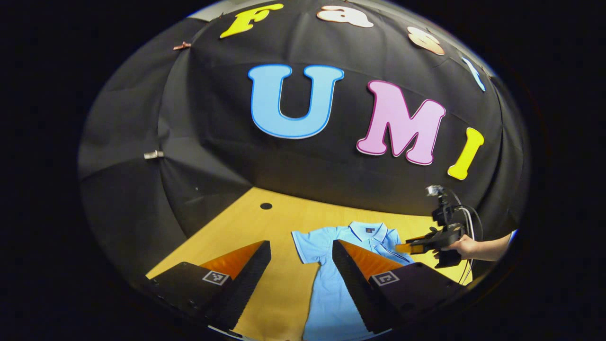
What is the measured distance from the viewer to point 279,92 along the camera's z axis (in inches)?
17.69

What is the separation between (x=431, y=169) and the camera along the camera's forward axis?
0.495 metres

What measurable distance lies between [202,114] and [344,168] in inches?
26.71

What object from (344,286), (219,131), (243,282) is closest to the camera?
(243,282)

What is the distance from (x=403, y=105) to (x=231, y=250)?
772 millimetres

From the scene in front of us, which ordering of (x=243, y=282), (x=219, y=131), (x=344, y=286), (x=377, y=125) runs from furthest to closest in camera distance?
(x=219, y=131)
(x=377, y=125)
(x=344, y=286)
(x=243, y=282)

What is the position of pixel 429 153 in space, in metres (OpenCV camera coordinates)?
(0.494, -0.092, 0.460)

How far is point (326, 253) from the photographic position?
41.8cm

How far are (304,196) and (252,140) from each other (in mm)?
367

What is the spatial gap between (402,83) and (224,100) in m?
0.679

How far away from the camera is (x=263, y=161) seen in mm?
621

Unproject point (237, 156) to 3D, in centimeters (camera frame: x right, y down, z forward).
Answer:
(-30.1, -8.8, 62.0)

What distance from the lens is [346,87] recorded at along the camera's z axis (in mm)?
418

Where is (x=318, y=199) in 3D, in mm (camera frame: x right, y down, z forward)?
(59, 138, 710)

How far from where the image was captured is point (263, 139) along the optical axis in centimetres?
56.1

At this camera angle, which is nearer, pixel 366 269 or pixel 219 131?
pixel 366 269

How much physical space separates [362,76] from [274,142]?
0.428 meters

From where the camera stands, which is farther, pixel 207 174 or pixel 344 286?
pixel 207 174

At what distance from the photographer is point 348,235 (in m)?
0.519

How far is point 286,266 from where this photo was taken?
0.348m

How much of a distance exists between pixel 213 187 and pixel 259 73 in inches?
24.35

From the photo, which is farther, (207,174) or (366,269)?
(207,174)

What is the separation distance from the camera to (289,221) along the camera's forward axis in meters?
0.570
